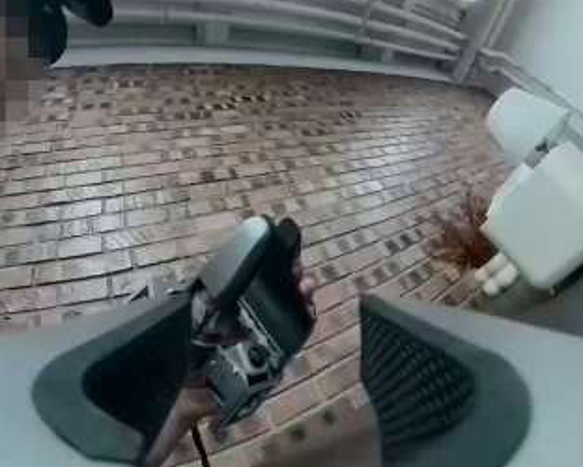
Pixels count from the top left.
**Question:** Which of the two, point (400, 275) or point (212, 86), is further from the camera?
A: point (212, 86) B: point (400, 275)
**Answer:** A

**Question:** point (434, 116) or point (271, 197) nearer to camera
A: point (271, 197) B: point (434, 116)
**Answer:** A

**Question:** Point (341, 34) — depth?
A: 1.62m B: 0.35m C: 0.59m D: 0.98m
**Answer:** A

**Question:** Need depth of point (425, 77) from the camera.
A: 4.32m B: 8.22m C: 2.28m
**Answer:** C

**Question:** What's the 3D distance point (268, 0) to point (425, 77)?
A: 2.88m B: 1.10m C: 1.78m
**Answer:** C

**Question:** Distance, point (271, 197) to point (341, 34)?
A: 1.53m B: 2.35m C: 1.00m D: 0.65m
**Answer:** A

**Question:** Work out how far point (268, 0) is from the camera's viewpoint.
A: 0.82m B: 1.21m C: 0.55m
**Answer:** B

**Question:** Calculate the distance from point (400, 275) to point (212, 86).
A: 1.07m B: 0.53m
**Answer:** A

